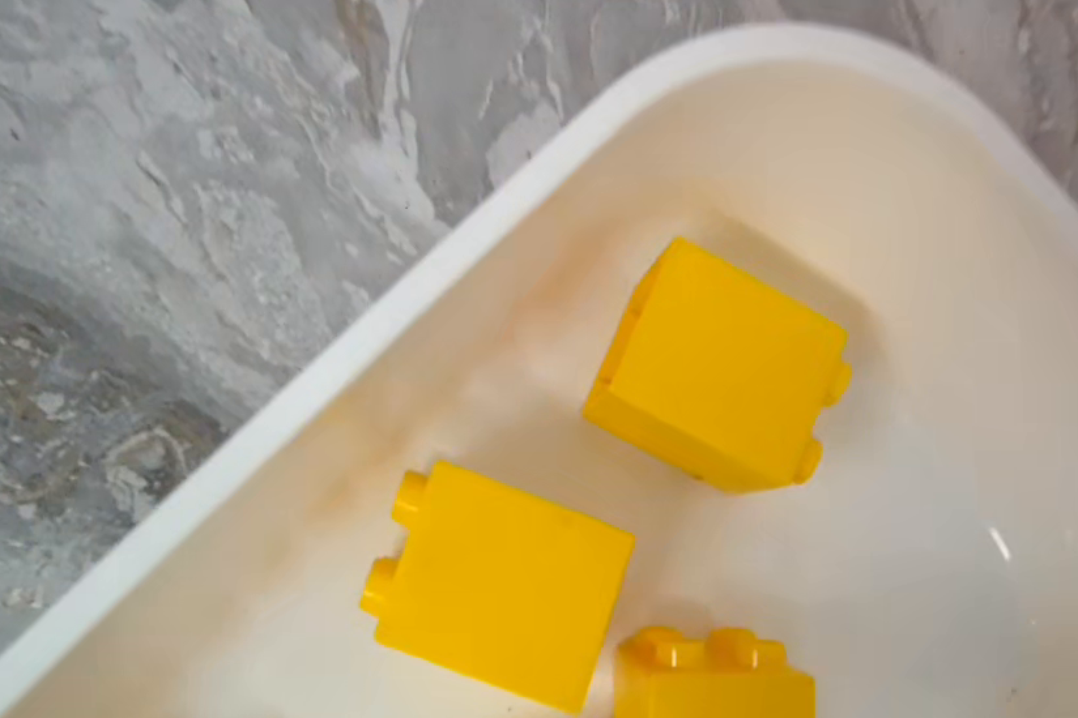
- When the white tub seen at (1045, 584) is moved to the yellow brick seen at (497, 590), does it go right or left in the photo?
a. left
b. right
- a.
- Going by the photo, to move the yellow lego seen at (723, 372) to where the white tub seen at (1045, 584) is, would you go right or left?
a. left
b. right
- b.
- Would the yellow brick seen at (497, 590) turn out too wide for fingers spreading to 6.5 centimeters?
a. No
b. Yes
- a.
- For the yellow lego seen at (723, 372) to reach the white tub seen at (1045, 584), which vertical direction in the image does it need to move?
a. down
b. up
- a.
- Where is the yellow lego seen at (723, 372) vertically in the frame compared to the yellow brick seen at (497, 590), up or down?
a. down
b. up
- b.
